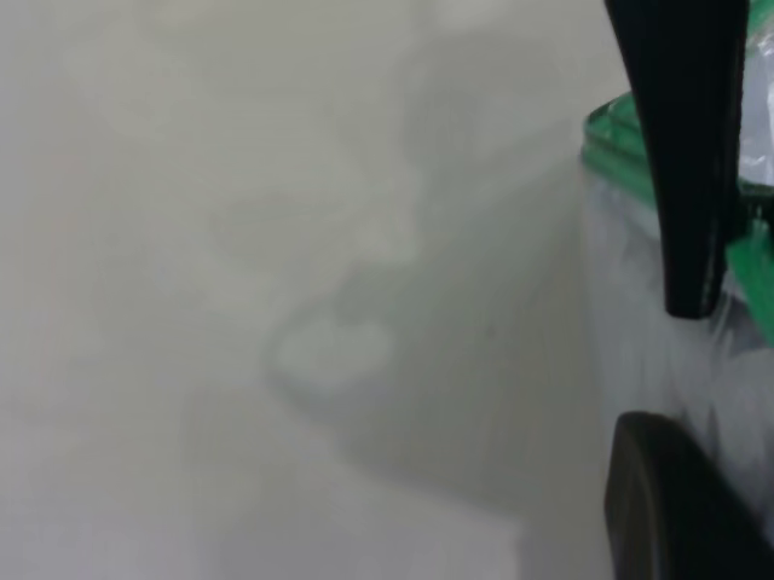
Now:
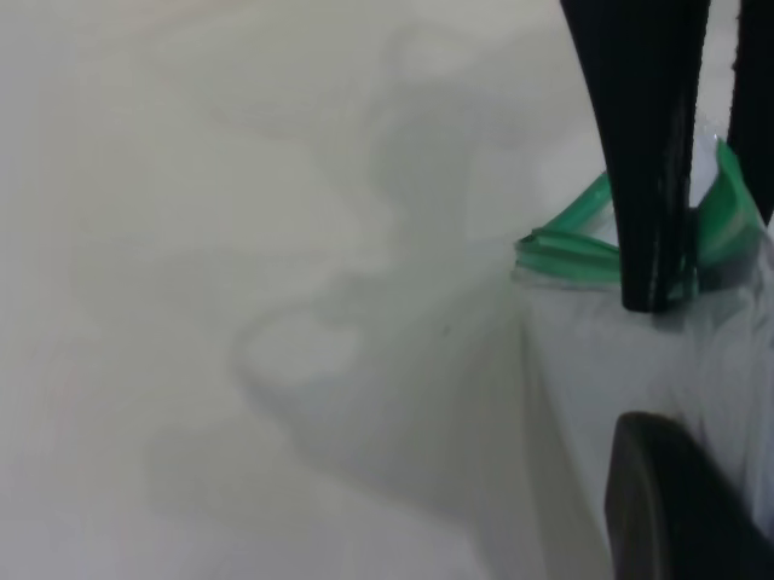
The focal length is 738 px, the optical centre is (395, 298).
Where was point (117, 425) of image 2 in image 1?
[157, 452]
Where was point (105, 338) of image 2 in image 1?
[137, 360]
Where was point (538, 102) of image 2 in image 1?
[568, 61]
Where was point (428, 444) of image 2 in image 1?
[476, 451]
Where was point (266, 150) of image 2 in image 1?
[282, 143]
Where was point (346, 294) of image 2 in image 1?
[378, 294]
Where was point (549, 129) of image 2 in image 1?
[582, 92]
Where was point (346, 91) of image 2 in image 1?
[361, 69]
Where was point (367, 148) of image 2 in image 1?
[387, 130]
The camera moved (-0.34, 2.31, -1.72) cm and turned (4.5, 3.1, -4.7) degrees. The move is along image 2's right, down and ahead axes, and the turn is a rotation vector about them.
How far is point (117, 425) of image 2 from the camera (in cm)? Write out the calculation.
In image 1: (157, 452)
Lens distortion: small
With the camera's turn undone = (157, 452) rotated by (-4.5, -3.1, 4.7) degrees = (92, 495)
Parallax in y = 495 - 425 = 70 px
Pixels from centre = 495 - 298 = 197 px
Depth = (focal length * move down - pixels from centre * move ahead) / parallax = (738 * 2.31 - 197 * (-1.72)) / 70 = (1704.78 - (-338.84)) / 70 = 2043.62 / 70 = 29.2 cm
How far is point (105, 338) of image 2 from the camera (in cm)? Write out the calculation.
In image 1: (137, 360)
Lens distortion: small
With the camera's turn undone = (137, 360) rotated by (-4.5, -3.1, 4.7) degrees = (82, 397)
Parallax in y = 397 - 338 = 59 px
Pixels from centre = 397 - 298 = 99 px
Depth = (focal length * move down - pixels from centre * move ahead) / parallax = (738 * 2.31 - 99 * (-1.72)) / 59 = (1704.78 - (-170.28)) / 59 = 1875.06 / 59 = 31.8 cm
